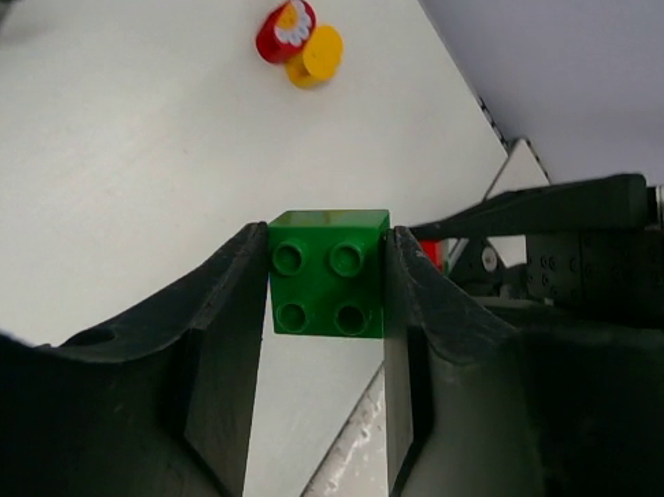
> How far should the jaws open to grab the red lego seen at (x=288, y=25)?
~4.2 centimeters
> Tell me which of the red lego seen at (x=288, y=25) and the green brick is more distant from the lens.
The red lego
> how long the red lego seen at (x=288, y=25) is?
~6.9 centimeters
